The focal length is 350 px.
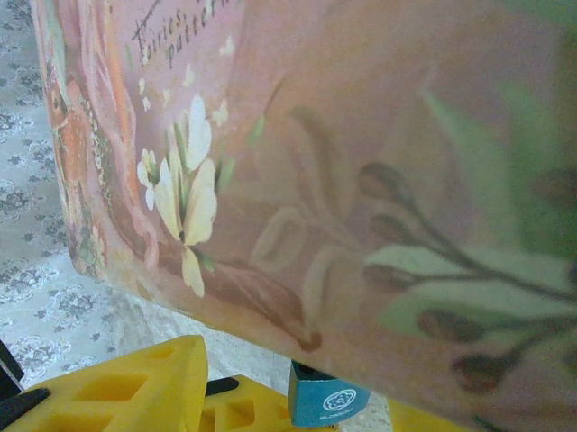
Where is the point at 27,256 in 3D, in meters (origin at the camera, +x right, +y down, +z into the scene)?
(-0.389, 0.060, 0.516)

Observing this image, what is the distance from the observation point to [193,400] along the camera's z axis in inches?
3.28

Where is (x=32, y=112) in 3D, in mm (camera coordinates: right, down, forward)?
(-396, -161, 537)

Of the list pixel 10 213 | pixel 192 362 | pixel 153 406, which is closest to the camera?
pixel 153 406

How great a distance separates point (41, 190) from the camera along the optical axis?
21.07 inches

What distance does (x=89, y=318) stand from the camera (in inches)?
22.01

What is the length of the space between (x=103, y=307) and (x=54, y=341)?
79 mm

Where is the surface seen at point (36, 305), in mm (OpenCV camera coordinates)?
(-376, 133, 517)

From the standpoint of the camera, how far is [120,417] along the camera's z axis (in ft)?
0.19

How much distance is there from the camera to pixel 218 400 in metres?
0.13

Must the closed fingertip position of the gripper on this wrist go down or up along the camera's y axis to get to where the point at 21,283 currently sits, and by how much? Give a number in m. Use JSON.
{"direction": "down", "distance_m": 0.063}

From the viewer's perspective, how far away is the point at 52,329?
527mm

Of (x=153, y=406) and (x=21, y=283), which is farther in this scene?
(x=21, y=283)

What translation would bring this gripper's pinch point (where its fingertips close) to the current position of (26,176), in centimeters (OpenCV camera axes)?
(-39.7, -9.5, 43.1)

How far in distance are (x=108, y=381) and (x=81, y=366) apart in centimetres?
59.1

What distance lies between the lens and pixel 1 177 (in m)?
0.51

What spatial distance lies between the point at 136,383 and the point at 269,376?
14.8 centimetres

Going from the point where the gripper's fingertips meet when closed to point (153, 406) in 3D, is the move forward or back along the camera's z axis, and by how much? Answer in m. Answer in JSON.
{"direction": "back", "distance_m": 0.032}

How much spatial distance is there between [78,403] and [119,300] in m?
0.45

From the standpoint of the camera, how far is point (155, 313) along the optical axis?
352 mm

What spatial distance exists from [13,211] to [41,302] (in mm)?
142

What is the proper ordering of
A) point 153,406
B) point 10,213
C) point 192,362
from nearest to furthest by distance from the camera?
point 153,406 → point 192,362 → point 10,213

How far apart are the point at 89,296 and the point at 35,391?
1.893ft

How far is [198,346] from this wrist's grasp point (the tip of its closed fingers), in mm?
25

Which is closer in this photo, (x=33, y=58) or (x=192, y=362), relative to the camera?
(x=192, y=362)

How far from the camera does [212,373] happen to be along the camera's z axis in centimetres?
26.6
